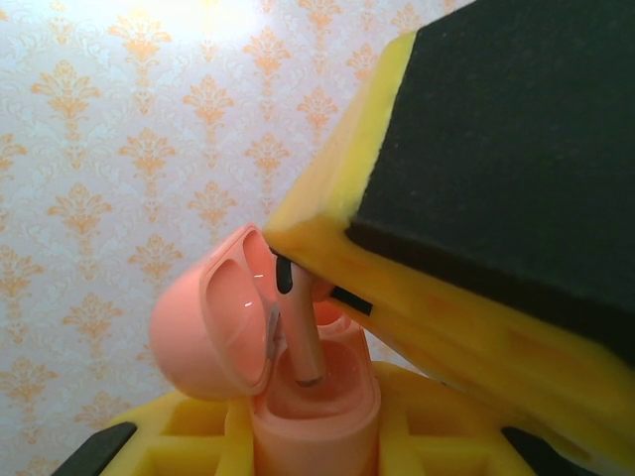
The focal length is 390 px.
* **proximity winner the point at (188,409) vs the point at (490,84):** The point at (490,84).
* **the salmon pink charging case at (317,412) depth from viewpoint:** 67 mm.
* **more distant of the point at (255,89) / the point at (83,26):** The point at (255,89).
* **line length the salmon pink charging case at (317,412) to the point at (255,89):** 466 mm.
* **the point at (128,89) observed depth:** 415 mm.
